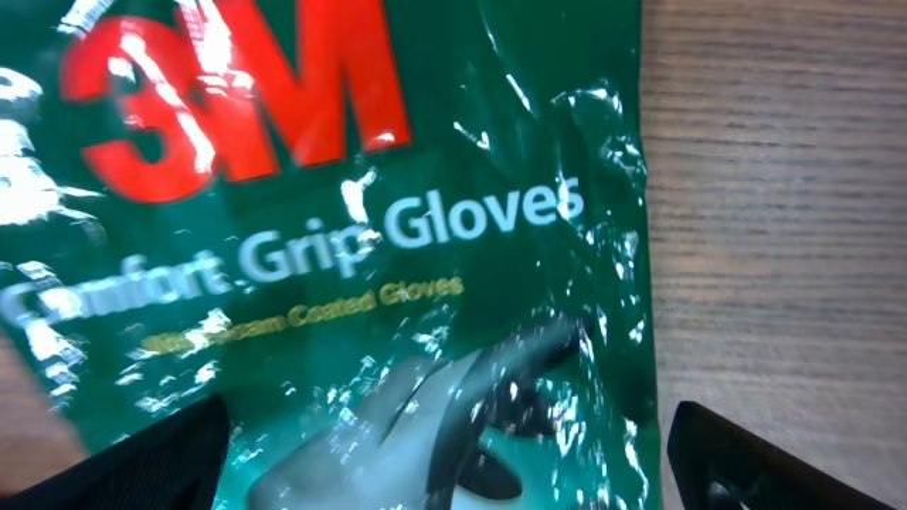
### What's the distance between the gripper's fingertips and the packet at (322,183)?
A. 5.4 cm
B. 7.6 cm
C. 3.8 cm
A

